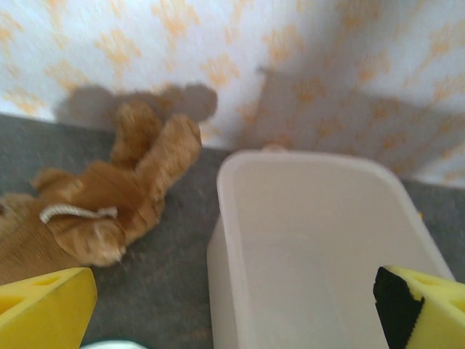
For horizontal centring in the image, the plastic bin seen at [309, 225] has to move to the left.
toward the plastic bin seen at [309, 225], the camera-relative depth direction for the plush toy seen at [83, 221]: farther
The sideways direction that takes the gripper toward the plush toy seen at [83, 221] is left.
